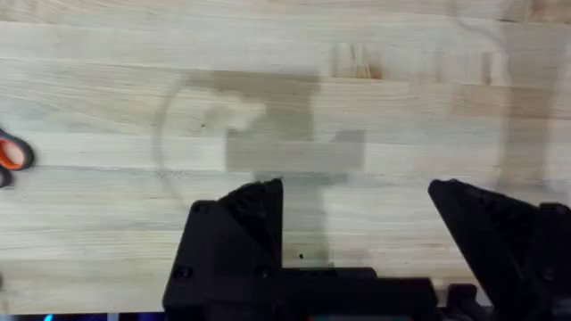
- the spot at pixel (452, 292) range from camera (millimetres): 527
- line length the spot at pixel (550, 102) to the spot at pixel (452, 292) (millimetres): 328
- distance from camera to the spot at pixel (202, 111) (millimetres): 448
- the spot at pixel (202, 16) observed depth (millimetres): 427
